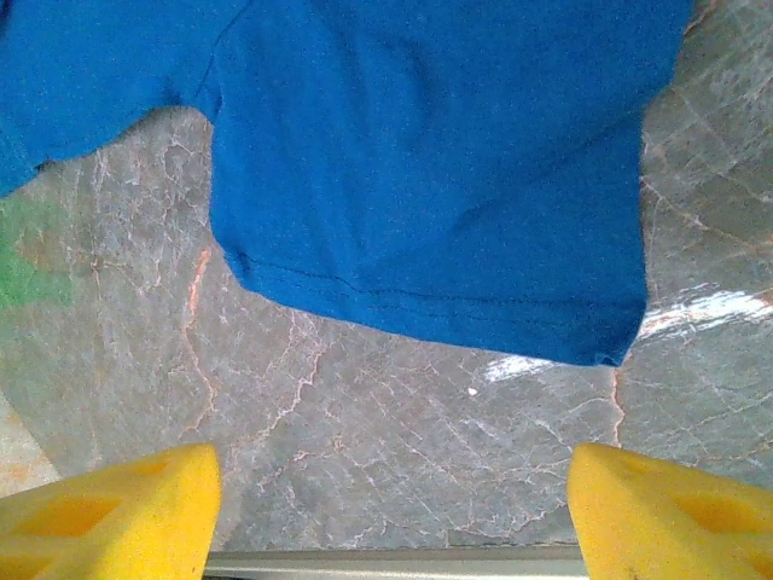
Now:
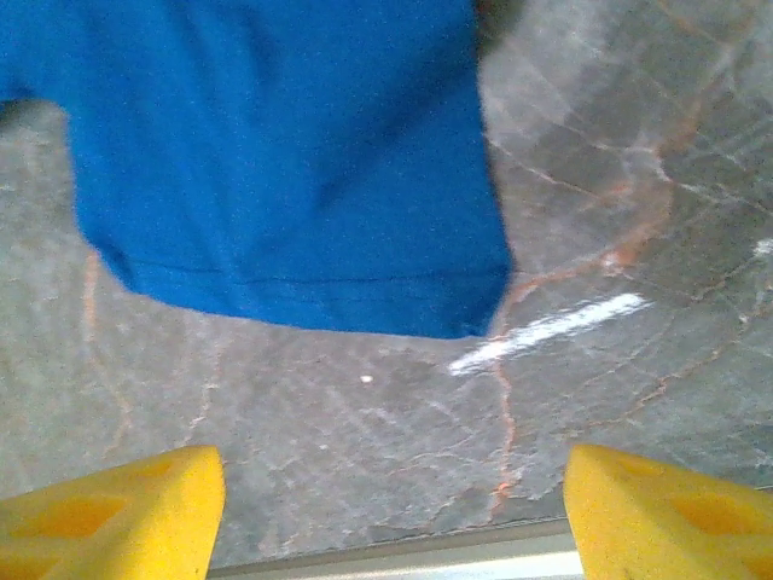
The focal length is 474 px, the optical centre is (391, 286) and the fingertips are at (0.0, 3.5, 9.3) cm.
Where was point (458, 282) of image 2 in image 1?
[590, 312]
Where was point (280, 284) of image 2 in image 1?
[400, 296]
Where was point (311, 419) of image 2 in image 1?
[405, 423]
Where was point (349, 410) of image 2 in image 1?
[448, 418]
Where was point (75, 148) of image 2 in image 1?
[215, 154]
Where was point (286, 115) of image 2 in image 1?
[441, 143]
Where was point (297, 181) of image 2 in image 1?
[438, 204]
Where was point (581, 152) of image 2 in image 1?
[740, 202]
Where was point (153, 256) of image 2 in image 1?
[275, 259]
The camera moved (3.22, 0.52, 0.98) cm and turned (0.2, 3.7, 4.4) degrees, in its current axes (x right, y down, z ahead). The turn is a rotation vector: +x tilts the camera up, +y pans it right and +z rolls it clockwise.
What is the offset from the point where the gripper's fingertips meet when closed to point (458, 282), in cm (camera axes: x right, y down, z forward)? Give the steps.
Same point in image 1: (590, 312)
Lens distortion: small
With the camera's turn undone = (590, 312) rotated by (-0.2, -3.7, -4.4) degrees = (556, 299)
Disparity in x = 556 - 458 = 98 px
Pixels from centre = 556 - 391 = 165 px
Depth = (focal length · move right - pixels from centre · move ahead) / disparity = (474 · 3.22 - 165 · 0.98) / 98 = (1526.28 - 161.7) / 98 = 1364.58 / 98 = 13.9 cm
Right of the camera = (x - centre x) · depth / focal length = (458 - 391) · 13.9 / 474 = 2.0 cm
Down from the camera = (y - centre y) · depth / focal length = (282 - 286) · 13.9 / 474 = -0.1 cm
From the fingertips = (right, down, depth) - fingertips = (2.0, -0.1, 13.9) - (0.0, 3.5, 9.3) = (2.0, -3.6, 4.6) cm
Would closing now pinch that exact spot? no
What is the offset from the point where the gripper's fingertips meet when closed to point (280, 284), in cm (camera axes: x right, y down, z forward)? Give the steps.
Same point in image 1: (400, 296)
Lens distortion: small
With the camera's turn undone = (400, 296) rotated by (-0.2, -3.7, -4.4) degrees = (370, 298)
Disparity in x = 370 - 280 = 90 px
Pixels from centre = 370 - 391 = -21 px
Depth = (focal length · move right - pixels from centre · move ahead) / disparity = (474 · 3.22 - (-21) · 0.98) / 90 = (1526.28 - (-20.58)) / 90 = 1546.86 / 90 = 17.2 cm
Right of the camera = (x - centre x) · depth / focal length = (280 - 391) · 17.2 / 474 = -4.0 cm
Down from the camera = (y - centre y) · depth / focal length = (284 - 286) · 17.2 / 474 = -0.1 cm
From the fingertips = (right, down, depth) - fingertips = (-4.0, -0.1, 17.2) - (0.0, 3.5, 9.3) = (-4.0, -3.6, 7.9) cm
Would closing now pinch that exact spot? no
